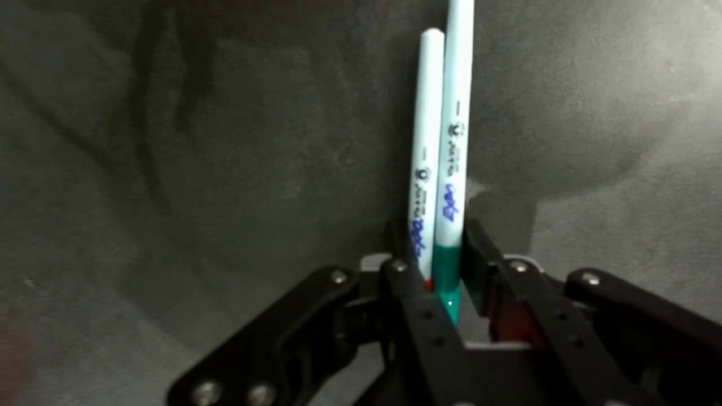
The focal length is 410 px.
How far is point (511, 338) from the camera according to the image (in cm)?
11.5

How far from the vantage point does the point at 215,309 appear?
0.632 ft

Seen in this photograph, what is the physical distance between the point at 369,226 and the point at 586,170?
0.093 metres

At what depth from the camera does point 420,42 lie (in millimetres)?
153

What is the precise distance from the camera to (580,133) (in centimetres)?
16.4

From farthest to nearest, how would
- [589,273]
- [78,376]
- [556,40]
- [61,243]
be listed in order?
[78,376] → [61,243] → [556,40] → [589,273]

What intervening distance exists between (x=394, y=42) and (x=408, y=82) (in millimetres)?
15

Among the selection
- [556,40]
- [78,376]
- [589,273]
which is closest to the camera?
[589,273]

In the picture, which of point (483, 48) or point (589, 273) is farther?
point (483, 48)

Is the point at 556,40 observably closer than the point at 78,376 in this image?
Yes

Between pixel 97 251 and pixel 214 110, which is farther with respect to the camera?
pixel 97 251

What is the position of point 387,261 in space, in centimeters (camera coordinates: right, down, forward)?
(0.8, 1.8, 12.8)

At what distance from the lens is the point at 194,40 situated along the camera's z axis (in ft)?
0.505

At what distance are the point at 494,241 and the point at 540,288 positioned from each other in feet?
0.221

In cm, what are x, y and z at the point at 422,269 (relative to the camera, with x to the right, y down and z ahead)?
(2.3, 2.5, 15.6)

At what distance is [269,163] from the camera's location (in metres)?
0.170

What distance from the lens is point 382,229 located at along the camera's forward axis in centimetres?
17.9

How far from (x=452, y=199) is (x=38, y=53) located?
0.538 feet

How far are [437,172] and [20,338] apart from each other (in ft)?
0.694

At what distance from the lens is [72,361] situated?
7.99 inches

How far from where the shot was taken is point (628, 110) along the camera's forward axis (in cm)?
16.1

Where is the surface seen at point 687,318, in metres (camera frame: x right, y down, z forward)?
(0.081, 0.029, 0.103)

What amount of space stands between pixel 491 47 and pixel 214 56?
0.341ft
